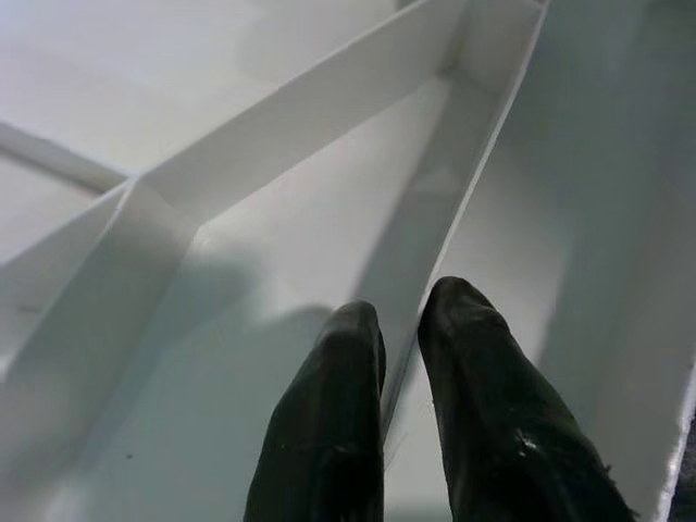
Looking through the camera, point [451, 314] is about 0.084m away.
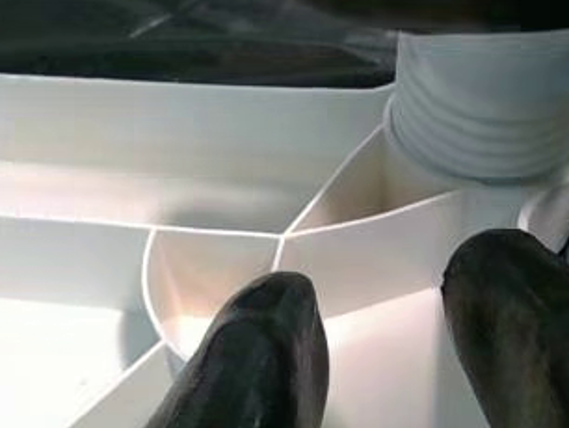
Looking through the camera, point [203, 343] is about 0.078m away.
